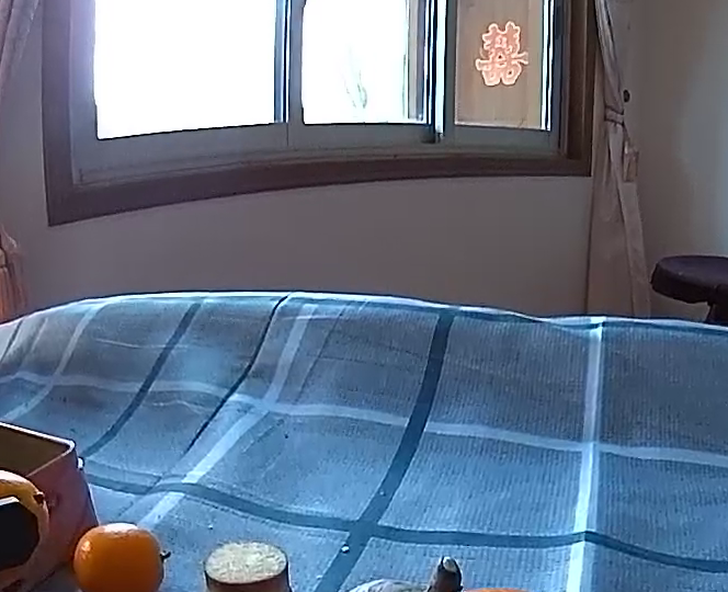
* **the surface at column 285, row 545 z-depth:** 0.29 metres.
* **camera-to-surface at column 386, row 217 distance:** 1.77 metres.
* **depth reading for the surface at column 625, row 280:** 2.31 metres.
* **estimated depth of the surface at column 269, row 470:** 0.36 metres.
